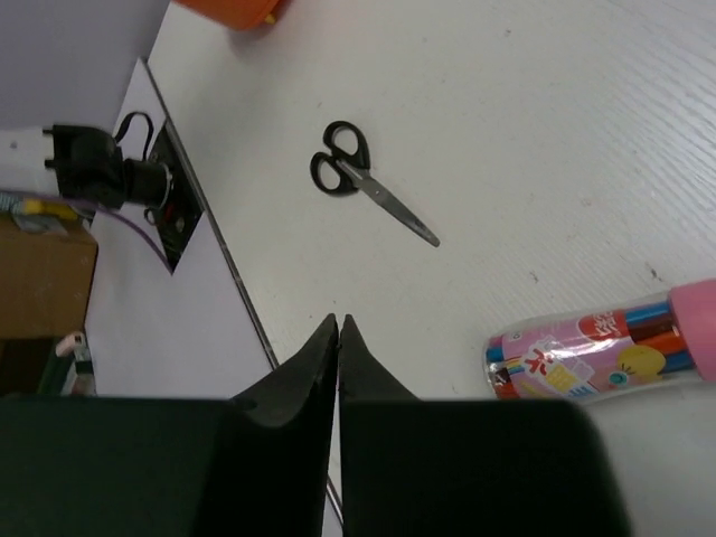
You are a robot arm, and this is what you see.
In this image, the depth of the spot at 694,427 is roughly 210 mm.
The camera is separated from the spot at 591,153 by 249 mm.
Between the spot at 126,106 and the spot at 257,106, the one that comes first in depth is the spot at 257,106.
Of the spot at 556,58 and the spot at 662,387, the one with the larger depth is the spot at 556,58.
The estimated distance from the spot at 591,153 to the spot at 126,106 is 811 mm.
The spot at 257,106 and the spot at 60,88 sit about 487 mm from each other.
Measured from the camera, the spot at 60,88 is 744 mm away.
